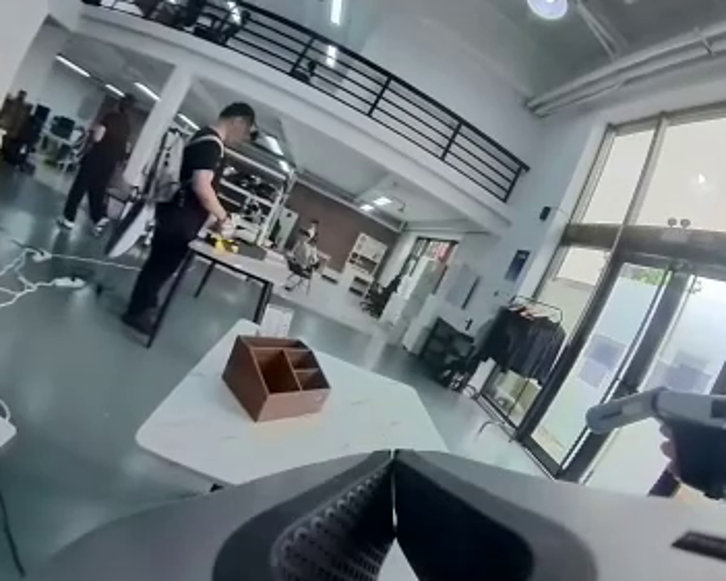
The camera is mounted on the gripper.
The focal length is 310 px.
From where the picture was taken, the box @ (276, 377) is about 0.71 meters away.
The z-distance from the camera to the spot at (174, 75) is 3.64 meters.
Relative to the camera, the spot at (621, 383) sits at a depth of 2.27 meters.
